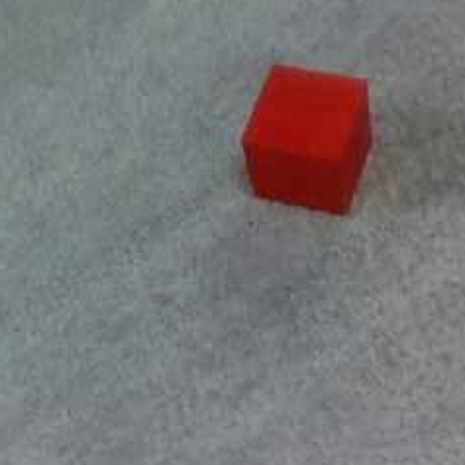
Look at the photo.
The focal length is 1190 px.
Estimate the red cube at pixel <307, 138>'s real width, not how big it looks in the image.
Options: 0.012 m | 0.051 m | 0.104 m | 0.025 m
0.051 m
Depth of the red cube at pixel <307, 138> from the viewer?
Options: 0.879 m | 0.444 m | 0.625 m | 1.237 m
0.444 m
